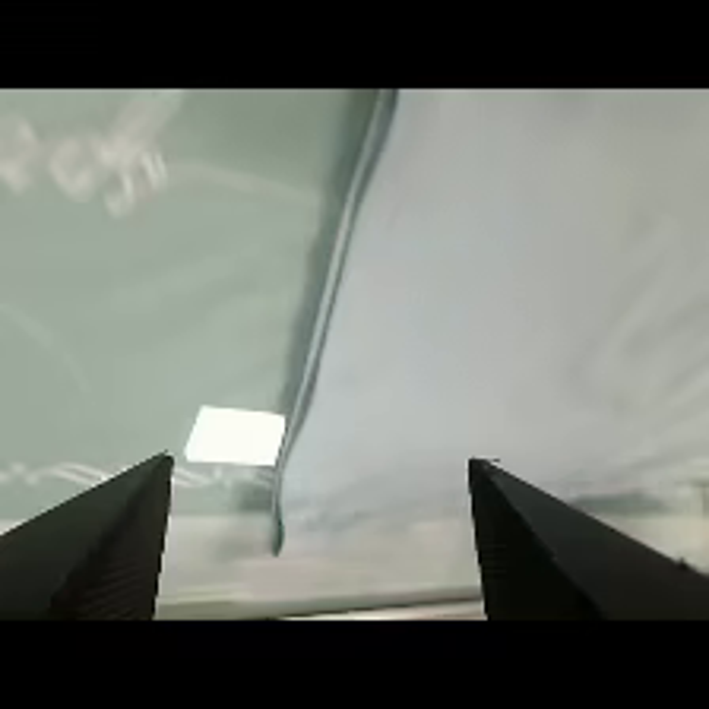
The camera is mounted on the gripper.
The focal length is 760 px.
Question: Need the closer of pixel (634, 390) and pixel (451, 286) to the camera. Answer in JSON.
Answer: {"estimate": "pixel (451, 286)"}

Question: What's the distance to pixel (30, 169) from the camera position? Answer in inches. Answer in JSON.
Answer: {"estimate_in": 8.4}

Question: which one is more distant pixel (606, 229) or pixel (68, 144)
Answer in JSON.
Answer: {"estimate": "pixel (606, 229)"}

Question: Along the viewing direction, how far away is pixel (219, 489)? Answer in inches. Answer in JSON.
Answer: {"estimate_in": 11.4}

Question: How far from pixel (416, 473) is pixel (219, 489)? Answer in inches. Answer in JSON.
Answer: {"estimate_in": 3.6}

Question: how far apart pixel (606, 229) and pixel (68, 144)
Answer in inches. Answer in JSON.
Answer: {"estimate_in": 8.4}

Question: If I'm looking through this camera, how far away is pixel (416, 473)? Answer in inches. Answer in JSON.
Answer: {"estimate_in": 13.1}

